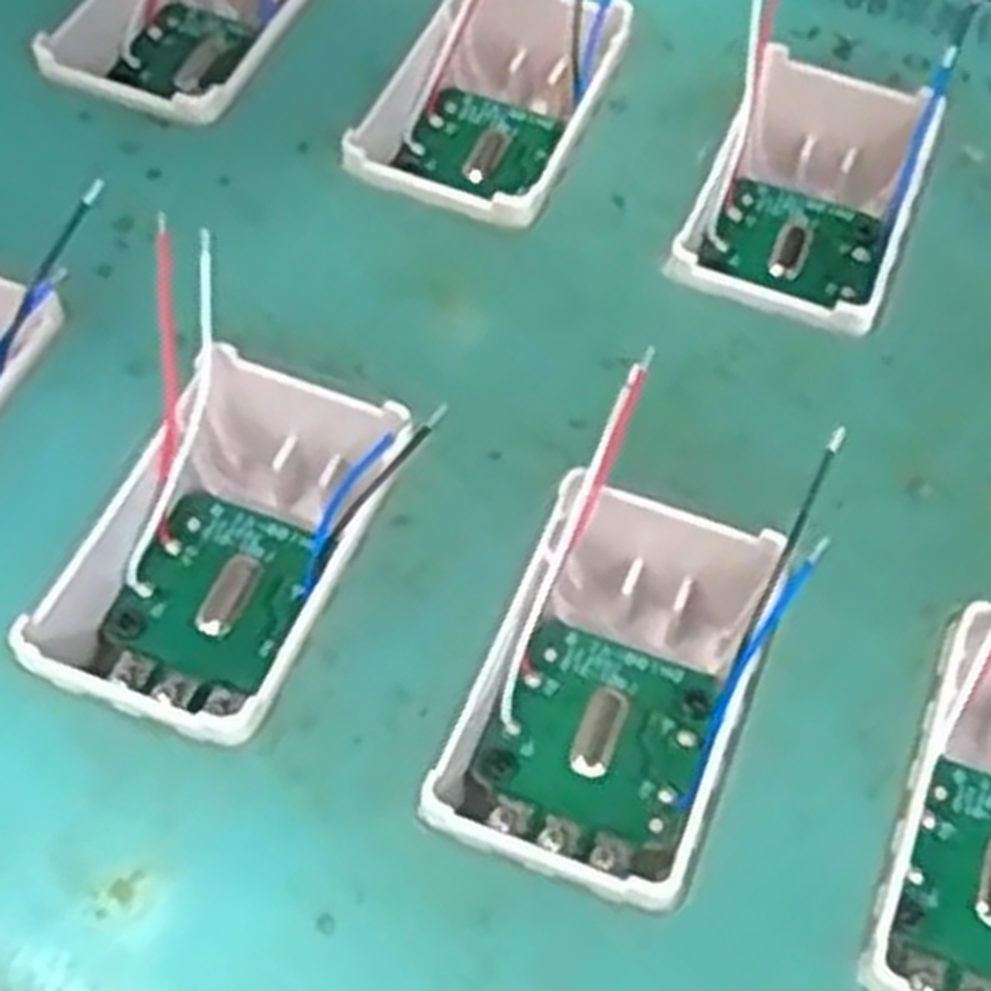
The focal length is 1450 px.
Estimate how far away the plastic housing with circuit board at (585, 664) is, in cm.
11.1
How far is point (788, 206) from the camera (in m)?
0.135
